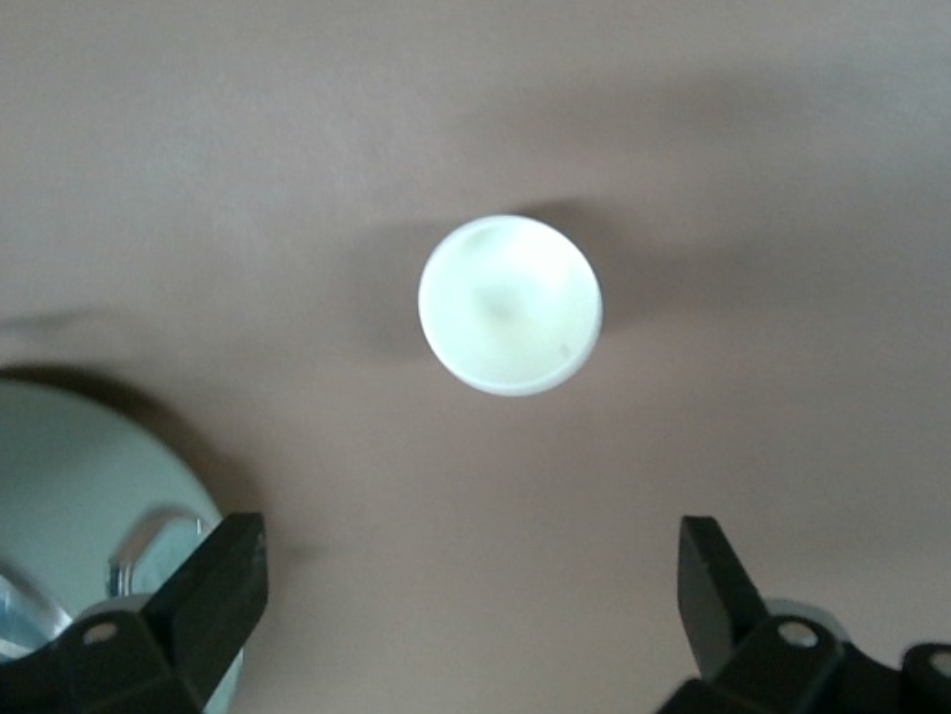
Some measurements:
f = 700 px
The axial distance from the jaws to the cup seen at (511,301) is 139 mm.
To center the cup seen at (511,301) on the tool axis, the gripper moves 8 mm right and 45 mm up.
